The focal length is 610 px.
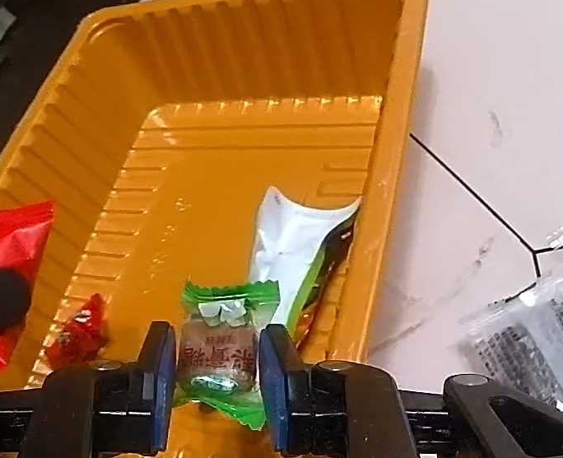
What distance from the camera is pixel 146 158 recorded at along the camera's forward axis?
37.1cm

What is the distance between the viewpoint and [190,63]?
14.30 inches

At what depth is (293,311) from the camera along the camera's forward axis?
25.3 cm

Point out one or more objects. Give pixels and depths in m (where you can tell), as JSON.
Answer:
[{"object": "clear dark bar", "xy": [548, 359]}, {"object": "green-wrapped candy", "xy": [223, 347], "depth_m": 0.142}, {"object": "small red candy", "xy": [79, 334], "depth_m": 0.289}, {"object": "white packet", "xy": [289, 248], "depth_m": 0.277}, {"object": "orange plastic tray", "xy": [408, 83], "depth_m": 0.247}]

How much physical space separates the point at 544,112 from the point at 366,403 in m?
0.262

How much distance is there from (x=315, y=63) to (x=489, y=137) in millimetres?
105

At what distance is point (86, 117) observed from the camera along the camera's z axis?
35.0 cm

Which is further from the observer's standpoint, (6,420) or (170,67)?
(170,67)

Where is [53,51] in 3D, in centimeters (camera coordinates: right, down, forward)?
(-80.5, -62.8, 201.2)

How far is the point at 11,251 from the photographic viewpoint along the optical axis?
19.1 cm

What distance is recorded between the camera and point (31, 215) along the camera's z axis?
0.657ft

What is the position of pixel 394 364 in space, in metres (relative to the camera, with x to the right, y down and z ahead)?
(0.049, 0.058, 0.255)

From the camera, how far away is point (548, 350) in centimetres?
21.2

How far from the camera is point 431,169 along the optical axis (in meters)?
0.304

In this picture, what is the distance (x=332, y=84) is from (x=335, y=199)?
76 millimetres

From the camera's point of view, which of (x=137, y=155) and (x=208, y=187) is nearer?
(x=208, y=187)

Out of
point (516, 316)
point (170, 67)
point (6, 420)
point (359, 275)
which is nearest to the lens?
point (6, 420)

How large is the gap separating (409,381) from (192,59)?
229mm
